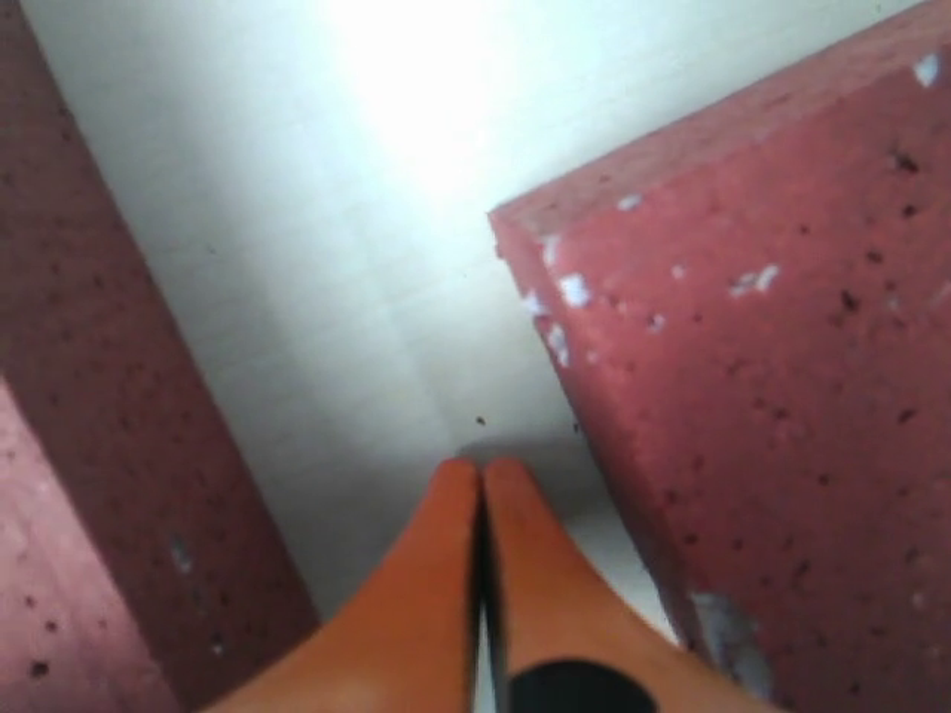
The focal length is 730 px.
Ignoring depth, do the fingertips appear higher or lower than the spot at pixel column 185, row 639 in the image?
Higher.
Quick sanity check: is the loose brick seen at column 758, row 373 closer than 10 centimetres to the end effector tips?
Yes.
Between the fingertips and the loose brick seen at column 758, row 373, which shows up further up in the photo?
The loose brick seen at column 758, row 373.
